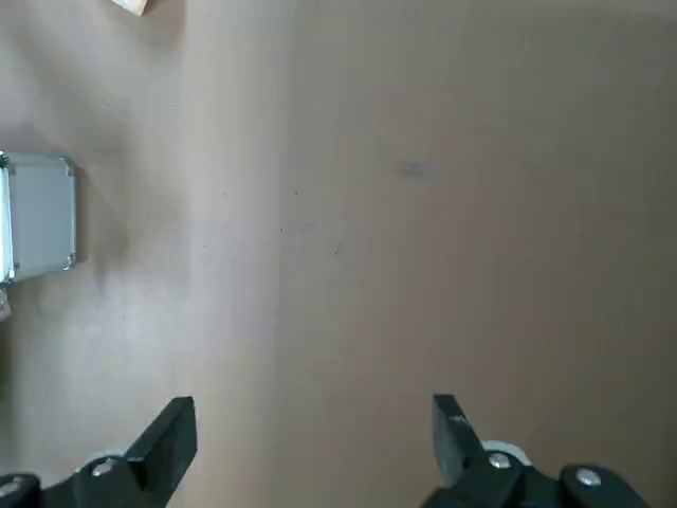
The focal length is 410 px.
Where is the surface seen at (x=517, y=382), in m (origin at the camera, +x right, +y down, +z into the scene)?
(0.259, 0.185, 0.594)

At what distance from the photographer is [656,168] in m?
0.535

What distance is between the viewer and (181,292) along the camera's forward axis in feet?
2.009

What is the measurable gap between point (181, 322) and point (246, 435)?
205 mm

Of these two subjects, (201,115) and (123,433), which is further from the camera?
(123,433)

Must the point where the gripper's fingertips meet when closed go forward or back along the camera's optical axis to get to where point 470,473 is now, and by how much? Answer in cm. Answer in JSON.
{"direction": "back", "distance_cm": 6.2}

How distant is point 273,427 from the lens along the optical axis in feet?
2.079

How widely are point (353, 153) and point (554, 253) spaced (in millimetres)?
309

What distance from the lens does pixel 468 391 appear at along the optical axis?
60.2cm

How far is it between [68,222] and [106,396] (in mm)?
281

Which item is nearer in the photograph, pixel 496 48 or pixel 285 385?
pixel 496 48

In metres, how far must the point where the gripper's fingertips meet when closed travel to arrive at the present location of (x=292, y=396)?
0.498

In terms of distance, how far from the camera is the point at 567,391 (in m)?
0.590

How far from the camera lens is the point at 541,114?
0.535 meters

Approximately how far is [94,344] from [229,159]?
36.3cm

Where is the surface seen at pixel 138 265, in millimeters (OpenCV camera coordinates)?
(-302, 14, 611)

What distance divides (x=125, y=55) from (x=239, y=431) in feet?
1.891

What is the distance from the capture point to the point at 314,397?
2.038 ft

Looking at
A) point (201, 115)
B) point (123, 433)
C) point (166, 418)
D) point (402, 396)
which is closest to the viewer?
point (166, 418)

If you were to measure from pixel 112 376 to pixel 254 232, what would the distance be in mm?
330

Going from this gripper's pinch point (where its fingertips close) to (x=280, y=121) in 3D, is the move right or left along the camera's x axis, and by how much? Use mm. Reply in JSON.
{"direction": "left", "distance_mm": 73}

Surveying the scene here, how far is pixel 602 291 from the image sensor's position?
1.854ft

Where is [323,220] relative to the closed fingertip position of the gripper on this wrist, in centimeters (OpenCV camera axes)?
(-1.5, -10.4, 42.3)

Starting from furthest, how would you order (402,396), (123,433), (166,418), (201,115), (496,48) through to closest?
(123,433) → (402,396) → (201,115) → (496,48) → (166,418)

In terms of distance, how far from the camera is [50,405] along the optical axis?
660 mm

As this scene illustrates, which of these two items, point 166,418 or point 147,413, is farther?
point 147,413

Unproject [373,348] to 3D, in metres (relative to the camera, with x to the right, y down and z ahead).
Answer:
(0.050, 0.136, 0.602)
